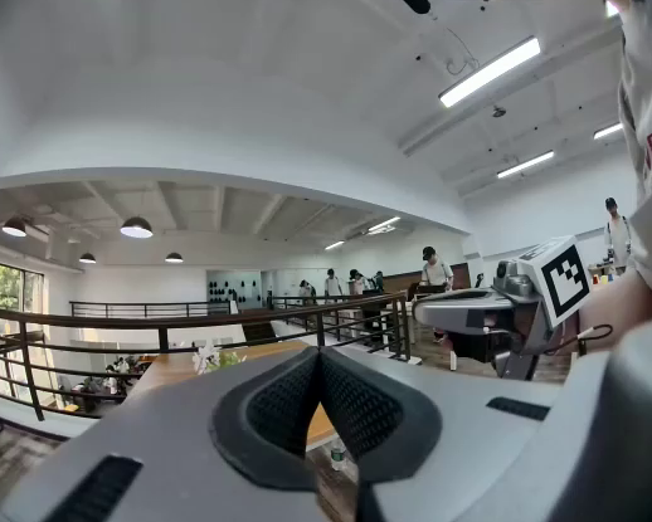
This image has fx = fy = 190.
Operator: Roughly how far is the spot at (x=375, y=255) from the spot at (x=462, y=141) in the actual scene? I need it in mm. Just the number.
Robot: 4432
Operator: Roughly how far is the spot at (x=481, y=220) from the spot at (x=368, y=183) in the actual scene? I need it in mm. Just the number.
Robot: 4018
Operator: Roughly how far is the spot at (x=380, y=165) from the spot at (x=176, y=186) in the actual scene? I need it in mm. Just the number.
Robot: 4312
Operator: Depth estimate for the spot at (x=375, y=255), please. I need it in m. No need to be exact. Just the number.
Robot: 6.62
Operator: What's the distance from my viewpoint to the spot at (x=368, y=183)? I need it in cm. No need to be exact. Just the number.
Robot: 230
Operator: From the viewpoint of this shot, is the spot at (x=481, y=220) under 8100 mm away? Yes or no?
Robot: Yes.
